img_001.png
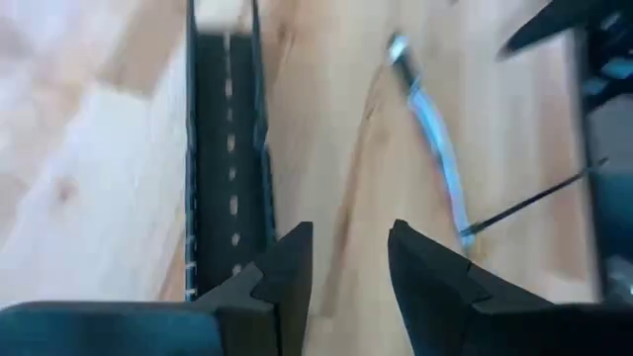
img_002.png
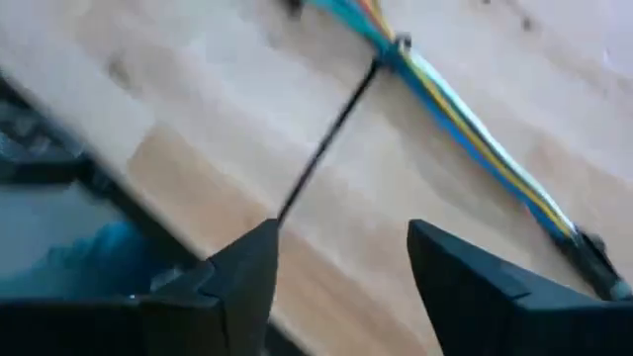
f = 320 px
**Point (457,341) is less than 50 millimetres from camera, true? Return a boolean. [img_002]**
false

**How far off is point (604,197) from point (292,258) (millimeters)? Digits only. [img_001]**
381

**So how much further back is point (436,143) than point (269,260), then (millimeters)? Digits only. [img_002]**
95

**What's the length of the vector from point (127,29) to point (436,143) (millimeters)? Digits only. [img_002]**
220

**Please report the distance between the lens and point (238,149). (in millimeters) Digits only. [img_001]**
252

